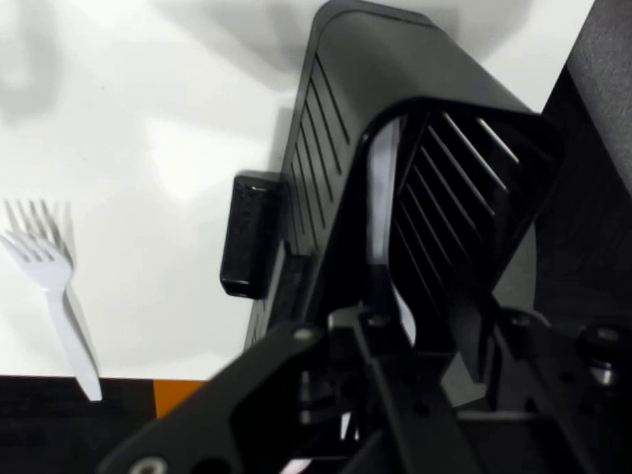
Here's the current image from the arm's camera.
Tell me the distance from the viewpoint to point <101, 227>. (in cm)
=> about 26.7 centimetres
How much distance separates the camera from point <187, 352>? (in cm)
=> about 33.3 centimetres
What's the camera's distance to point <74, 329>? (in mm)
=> about 301 millimetres
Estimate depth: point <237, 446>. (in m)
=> about 0.089 metres
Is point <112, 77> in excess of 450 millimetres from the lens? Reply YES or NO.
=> NO
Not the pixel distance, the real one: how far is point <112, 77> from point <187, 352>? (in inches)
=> about 7.1 inches
